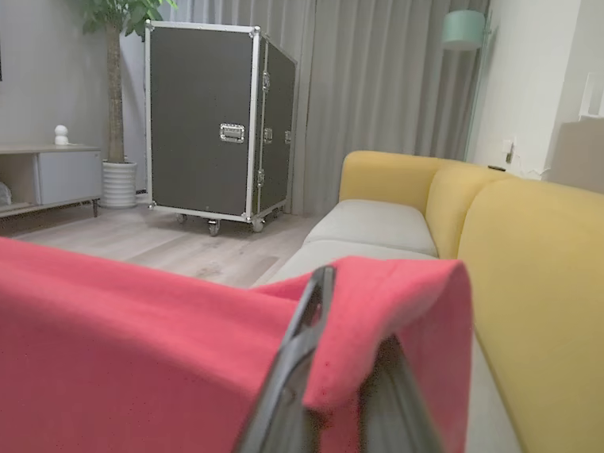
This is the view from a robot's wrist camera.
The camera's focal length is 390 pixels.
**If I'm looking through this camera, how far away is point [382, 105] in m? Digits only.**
3.35

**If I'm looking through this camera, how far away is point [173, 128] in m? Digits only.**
2.60

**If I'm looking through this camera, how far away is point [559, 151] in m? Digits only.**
1.40

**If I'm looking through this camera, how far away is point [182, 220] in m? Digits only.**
3.04

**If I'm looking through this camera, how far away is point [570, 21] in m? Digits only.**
1.40

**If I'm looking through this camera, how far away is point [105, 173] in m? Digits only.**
3.06

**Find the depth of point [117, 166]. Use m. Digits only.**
3.12

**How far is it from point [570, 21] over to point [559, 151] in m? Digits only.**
0.49

